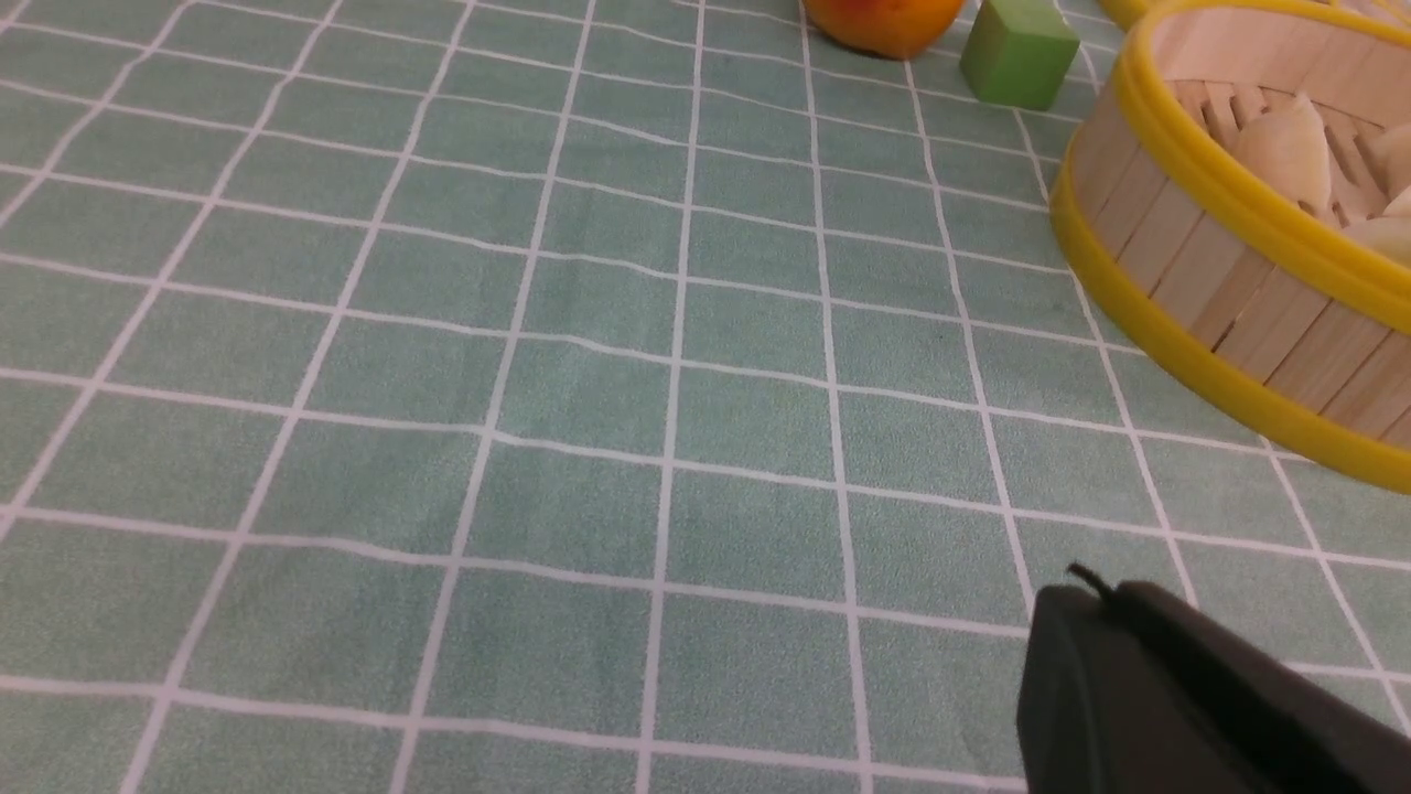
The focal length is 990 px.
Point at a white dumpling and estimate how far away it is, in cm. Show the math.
Position in the image: (1281, 145)
Edge pixels: (1260, 115), (1331, 186)
Size in pixels = √((1331 - 1260)² + (186 - 115)²) = 100 px
Actual size ≈ 3.7 cm
Depth = focal length · actual size / size in pixels = 990 · 3.7 / 100 = 36.6 cm
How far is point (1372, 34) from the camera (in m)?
0.423
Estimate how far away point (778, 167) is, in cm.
37.4
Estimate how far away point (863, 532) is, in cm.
26.0
